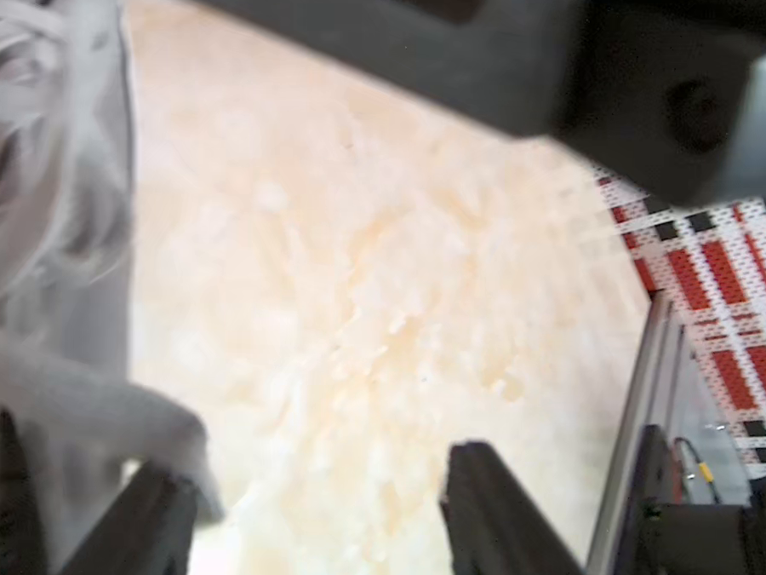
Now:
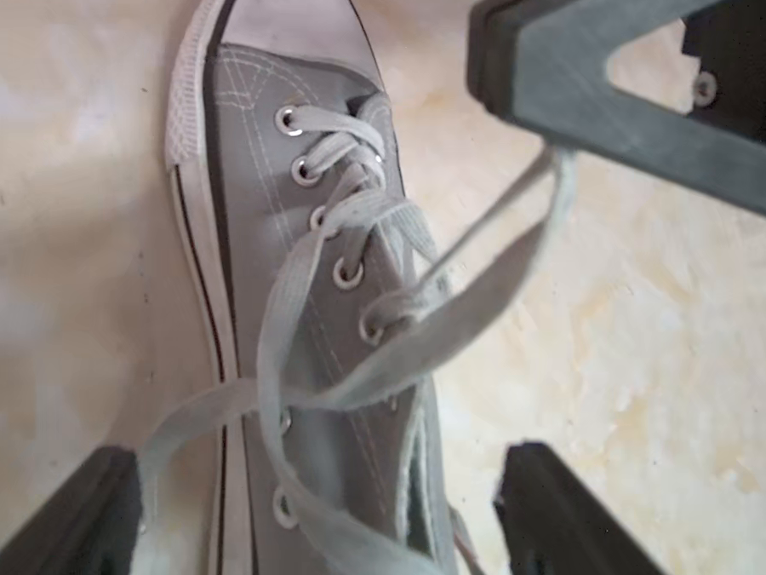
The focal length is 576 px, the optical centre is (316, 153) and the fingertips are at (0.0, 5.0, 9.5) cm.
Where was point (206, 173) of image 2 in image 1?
out of view
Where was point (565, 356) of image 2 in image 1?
[337, 282]
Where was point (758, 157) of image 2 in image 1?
out of view
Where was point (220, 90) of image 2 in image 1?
out of view
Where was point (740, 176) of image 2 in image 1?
[289, 6]
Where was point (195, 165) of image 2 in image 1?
out of view
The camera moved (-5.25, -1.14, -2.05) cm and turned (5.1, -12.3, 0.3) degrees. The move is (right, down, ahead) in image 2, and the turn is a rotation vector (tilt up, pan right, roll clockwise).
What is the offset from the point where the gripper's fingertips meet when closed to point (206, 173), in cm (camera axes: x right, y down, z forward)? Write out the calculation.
Match in image 1: out of view, so can't triangulate
Estimated depth ≈ 17.2 cm
Right of the camera = (x - centre x) * depth / focal length = (206 - 316) * 17.2 / 576 = -3.3 cm
Down from the camera = (y - centre y) * depth / focal length = (173 - 153) * 17.2 / 576 = 0.6 cm
Offset = (right, down, depth) - fingertips = (-3.3, 0.6, 17.2) - (0.0, 5.0, 9.5) = (-3.3, -4.4, 7.7) cm
Would the fingertips close on that exact spot? no
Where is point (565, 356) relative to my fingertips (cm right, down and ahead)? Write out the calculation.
Match in image 1: (337, 282)
Lens distortion: small
Corrected for the turn = (337, 282) rotated by (-5.1, 12.3, -0.3) degrees = (467, 342)
Parallax in x = 467 - 565 = -98 px
Pixels from centre = 467 - 316 = 151 px
Depth = (focal length * move right - pixels from centre * move ahead) / parallax = (576 * (-5.25) - 151 * (-2.05)) / (-98) = (-3024 - (-309.55)) / (-98) = -2714.45 / (-98) = 27.7 cm
Right of the camera ≈ 12.0 cm
Down from the camera ≈ 9.1 cm
Offset = (right, down, depth) - fingertips = (12.0, 9.1, 27.7) - (0.0, 5.0, 9.5) = (12.0, 4.1, 18.2) cm
Would the fingertips close on that exact spot? no
